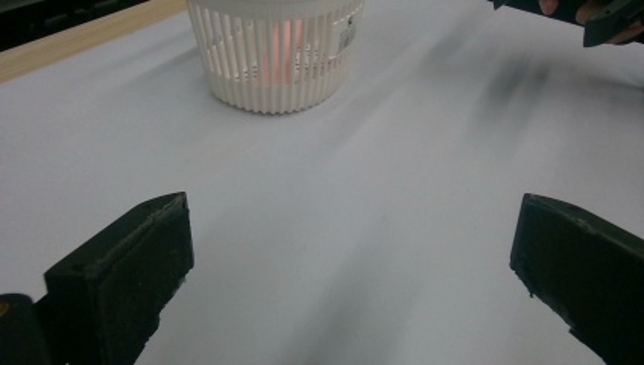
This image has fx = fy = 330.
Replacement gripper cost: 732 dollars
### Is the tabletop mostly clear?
Yes, it's mostly clear.

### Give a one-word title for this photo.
Basket

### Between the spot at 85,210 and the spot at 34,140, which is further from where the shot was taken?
the spot at 34,140

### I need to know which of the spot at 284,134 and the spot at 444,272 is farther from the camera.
the spot at 284,134

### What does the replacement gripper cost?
732 dollars

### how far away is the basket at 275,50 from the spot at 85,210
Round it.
about 17 centimetres

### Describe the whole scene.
A white slatted basket with something pinkish-orange inside stands on a pale surface. Two dark gripper fingers reach in from the lower left and right. Another dark object, with part of a hand near it, is at the top right.

